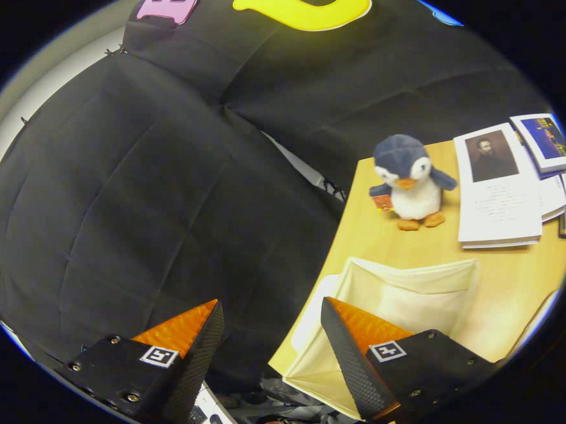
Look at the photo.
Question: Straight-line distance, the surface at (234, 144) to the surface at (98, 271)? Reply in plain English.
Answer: approx 80.0 cm

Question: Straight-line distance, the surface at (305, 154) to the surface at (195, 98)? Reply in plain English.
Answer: approx 59.6 cm

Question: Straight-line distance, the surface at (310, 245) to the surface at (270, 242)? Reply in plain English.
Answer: approx 23.0 cm

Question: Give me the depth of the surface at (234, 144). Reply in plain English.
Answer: 84.1 cm.

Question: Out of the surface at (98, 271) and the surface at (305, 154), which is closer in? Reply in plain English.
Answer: Looks like the surface at (98, 271).

